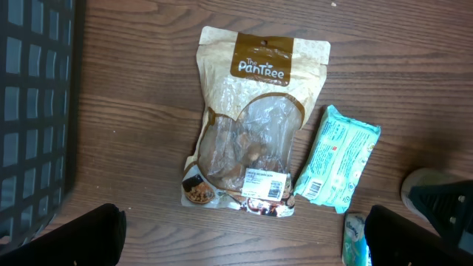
In reality, the teal packet at (347, 137) is 7.1 centimetres wide.
The distance from the camera to the beige Pantree snack pouch comes out to 28.0 centimetres.
Taking its longest dimension, the teal packet at (347, 137) measures about 11.8 centimetres.
The teal packet at (347, 137) is at a depth of 29.2 centimetres.
